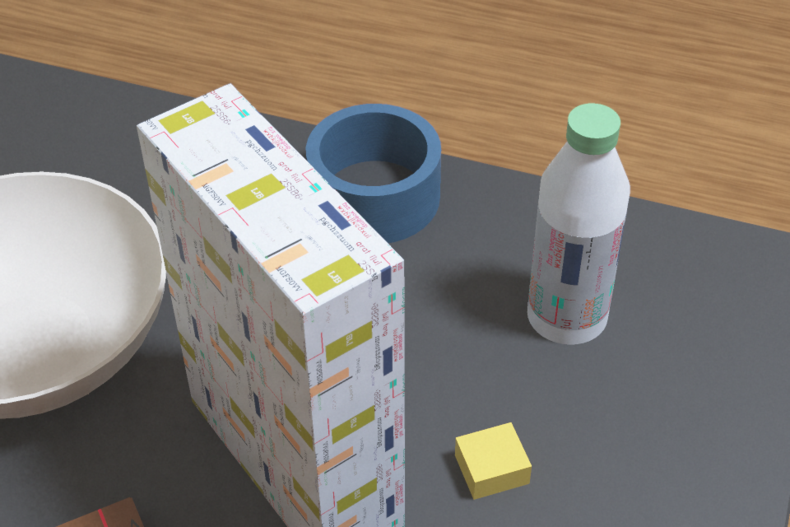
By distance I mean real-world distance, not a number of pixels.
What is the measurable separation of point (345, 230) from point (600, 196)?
0.711 ft

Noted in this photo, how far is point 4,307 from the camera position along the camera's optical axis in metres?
0.89

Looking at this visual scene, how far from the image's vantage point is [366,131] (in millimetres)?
967

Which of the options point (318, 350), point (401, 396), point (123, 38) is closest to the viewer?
point (318, 350)

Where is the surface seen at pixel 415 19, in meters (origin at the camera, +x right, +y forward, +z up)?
(0.033, 2.136, 0.394)

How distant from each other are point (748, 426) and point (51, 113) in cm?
57.1

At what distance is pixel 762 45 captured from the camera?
2.08 metres

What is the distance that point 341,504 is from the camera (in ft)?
2.33

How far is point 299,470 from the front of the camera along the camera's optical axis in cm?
70.1

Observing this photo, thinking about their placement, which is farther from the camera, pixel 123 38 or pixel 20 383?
pixel 123 38

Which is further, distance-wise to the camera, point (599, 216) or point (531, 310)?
point (531, 310)

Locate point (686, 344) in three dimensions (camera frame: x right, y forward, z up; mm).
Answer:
(192, 870, -53)

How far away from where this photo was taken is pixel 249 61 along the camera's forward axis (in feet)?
6.78

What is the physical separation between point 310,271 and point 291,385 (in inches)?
2.89

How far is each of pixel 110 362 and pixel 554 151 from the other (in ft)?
4.03

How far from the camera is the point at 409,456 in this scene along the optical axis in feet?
2.67

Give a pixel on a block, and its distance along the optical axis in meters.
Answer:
(492, 460), 0.787 meters

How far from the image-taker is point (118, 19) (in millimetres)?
2141
